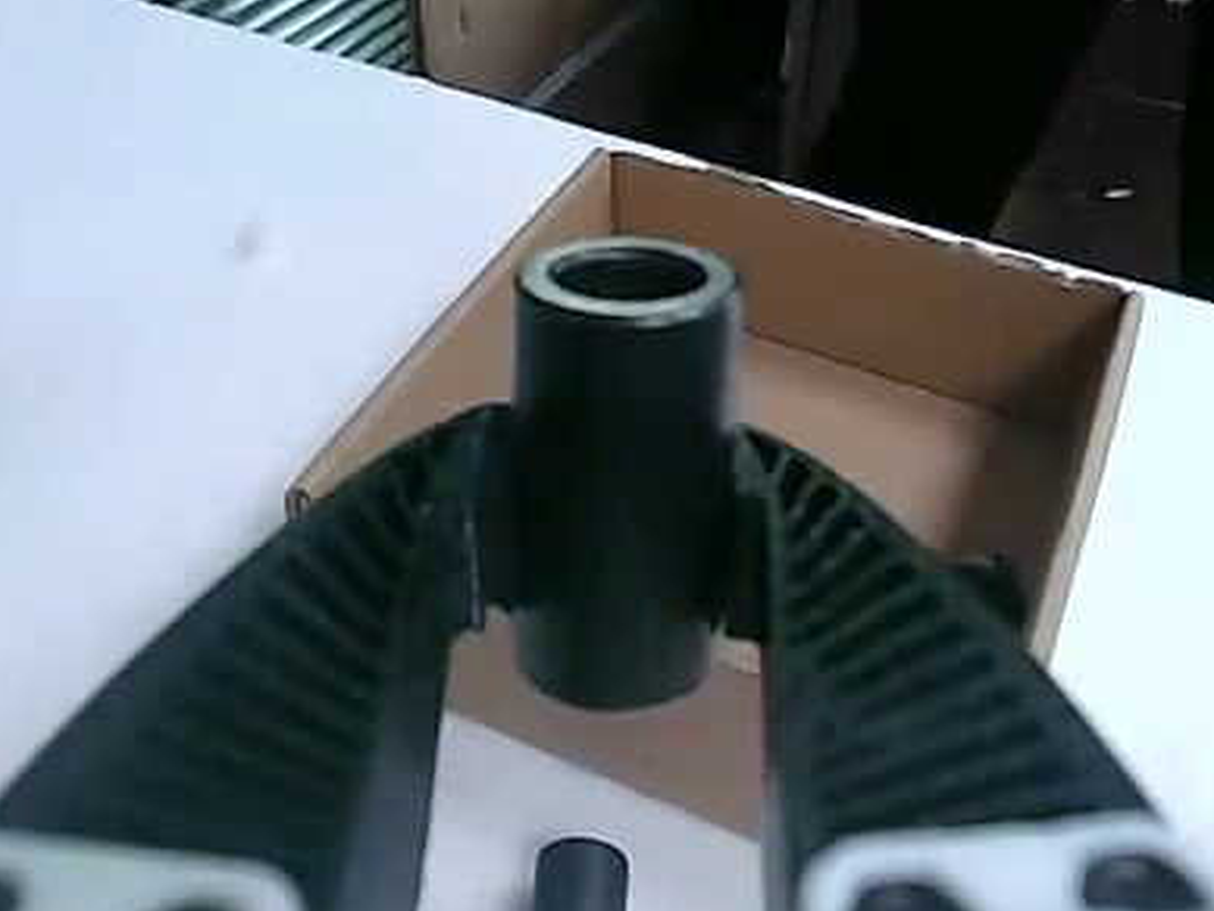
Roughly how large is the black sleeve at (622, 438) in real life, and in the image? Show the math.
Actual size ~ 4.8 cm
Edge pixels: (607, 712), (634, 240)
Size in the image = sqrt((634 - 607)**2 + (712 - 240)**2) = 473 px
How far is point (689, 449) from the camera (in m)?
0.133
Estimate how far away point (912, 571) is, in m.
0.114
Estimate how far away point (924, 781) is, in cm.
8.9
